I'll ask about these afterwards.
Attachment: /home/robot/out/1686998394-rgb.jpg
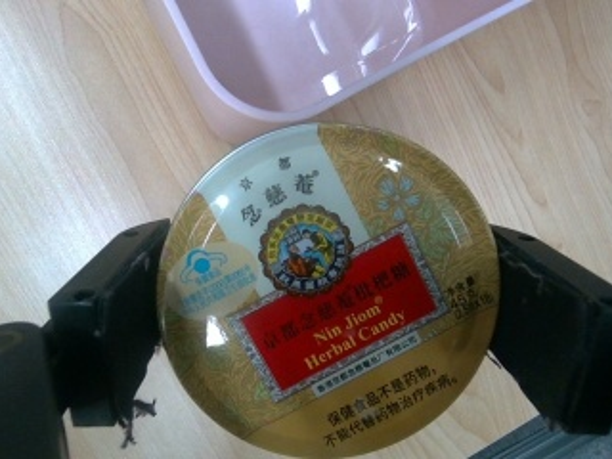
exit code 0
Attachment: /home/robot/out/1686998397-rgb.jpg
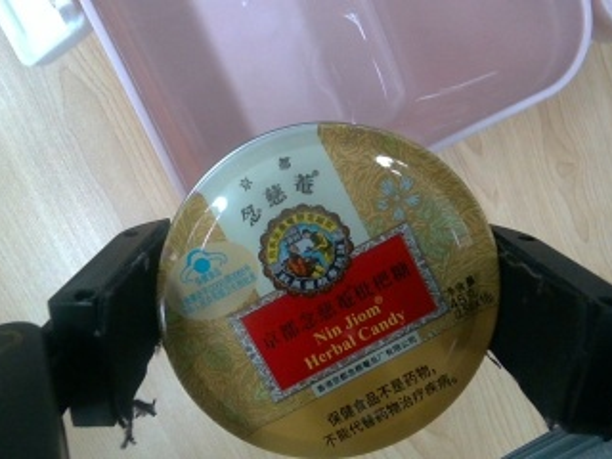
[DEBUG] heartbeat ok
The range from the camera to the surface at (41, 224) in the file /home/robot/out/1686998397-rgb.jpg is 9.1 inches.
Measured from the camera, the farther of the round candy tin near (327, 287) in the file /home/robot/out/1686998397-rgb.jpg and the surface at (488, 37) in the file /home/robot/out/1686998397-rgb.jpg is the surface at (488, 37) in the file /home/robot/out/1686998397-rgb.jpg.
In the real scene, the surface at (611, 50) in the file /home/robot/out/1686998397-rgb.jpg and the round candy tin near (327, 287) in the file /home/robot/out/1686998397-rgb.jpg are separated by 13.4 inches, point to point.
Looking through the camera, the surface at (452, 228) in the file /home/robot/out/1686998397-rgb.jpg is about 3.1 inches away.
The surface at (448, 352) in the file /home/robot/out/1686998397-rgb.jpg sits 3.2 inches from the camera.
